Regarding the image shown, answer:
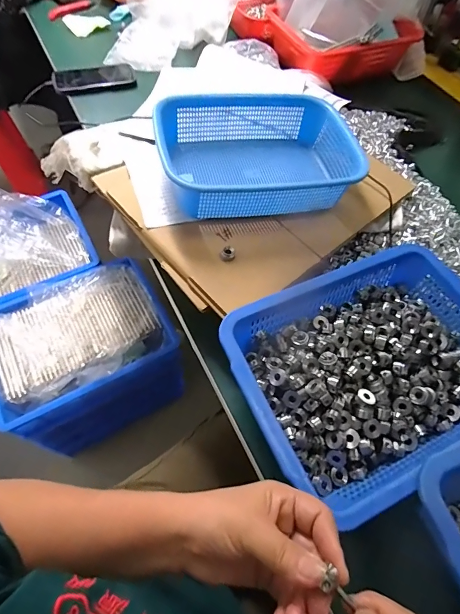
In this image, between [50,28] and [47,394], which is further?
[50,28]

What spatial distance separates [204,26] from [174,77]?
9.29 inches

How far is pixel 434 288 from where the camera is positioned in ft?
1.54

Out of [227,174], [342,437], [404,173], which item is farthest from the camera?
[404,173]

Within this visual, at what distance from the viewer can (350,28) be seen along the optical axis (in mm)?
756

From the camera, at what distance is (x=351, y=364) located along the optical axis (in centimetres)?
40.5

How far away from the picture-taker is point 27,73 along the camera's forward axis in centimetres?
109.5

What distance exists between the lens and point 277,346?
43.6 centimetres

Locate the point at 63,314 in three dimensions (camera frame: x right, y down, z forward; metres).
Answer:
(-0.403, 0.019, 0.865)

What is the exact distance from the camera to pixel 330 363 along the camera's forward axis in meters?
0.39

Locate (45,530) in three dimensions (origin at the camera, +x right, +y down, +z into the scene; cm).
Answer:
(-14.6, 17.7, 28.4)

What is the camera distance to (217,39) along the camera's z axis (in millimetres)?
831

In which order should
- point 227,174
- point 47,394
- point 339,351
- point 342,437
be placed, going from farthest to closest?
point 47,394, point 227,174, point 339,351, point 342,437

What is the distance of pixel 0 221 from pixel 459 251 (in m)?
0.97

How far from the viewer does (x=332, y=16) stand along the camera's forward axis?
743 mm

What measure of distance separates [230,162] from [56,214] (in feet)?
2.17

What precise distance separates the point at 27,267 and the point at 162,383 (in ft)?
1.53

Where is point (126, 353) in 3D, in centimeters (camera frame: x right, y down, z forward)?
(-24.2, 10.8, 83.8)

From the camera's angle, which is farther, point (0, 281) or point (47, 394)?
point (0, 281)

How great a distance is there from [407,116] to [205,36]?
49.4 centimetres

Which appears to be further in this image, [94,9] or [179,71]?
[94,9]

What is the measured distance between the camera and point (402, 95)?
2.865 ft

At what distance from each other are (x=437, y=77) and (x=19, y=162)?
4.567 ft
